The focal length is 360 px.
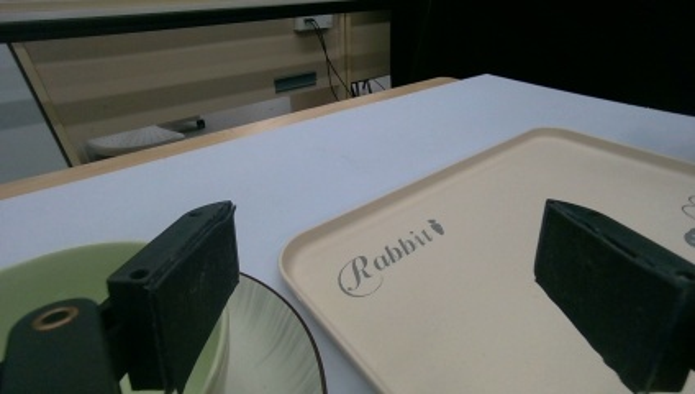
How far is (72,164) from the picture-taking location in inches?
44.74

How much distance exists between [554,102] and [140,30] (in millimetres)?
980

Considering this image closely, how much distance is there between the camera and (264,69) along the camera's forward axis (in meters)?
1.407

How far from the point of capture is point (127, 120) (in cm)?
120.6

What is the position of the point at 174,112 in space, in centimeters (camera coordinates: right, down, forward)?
(-62.3, -30.5, 128.4)

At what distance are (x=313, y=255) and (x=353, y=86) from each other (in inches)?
60.84

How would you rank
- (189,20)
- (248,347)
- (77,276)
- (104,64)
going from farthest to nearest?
(104,64) → (189,20) → (248,347) → (77,276)

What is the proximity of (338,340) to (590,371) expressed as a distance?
0.408ft

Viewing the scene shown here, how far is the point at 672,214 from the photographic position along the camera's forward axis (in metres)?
0.283

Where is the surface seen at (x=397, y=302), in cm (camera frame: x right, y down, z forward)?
(3.1, 6.3, 21.1)

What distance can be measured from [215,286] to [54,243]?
0.867 ft

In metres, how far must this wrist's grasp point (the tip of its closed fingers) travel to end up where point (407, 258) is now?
0.140

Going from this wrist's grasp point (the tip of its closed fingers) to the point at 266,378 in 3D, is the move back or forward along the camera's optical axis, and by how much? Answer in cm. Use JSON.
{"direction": "forward", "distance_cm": 5.3}

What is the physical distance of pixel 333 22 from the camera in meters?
1.486

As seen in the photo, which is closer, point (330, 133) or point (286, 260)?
point (286, 260)

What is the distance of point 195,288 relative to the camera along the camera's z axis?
0.074 metres

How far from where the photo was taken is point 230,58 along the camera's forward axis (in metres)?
1.313

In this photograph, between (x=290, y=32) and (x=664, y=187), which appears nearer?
(x=664, y=187)

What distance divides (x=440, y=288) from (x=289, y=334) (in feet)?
0.328

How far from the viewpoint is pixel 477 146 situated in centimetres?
40.5

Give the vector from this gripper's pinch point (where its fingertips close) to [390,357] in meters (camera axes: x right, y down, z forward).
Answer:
(0.012, 0.076, 0.069)

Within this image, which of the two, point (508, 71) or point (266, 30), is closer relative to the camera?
point (508, 71)

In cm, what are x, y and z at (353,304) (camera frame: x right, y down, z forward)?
(0.4, 6.4, 21.0)

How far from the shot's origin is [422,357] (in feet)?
0.594

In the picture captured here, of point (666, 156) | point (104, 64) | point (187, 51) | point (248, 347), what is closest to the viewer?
point (248, 347)

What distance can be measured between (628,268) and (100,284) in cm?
18.9

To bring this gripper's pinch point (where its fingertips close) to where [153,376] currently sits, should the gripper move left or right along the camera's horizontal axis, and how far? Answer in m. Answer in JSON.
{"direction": "left", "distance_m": 0.046}
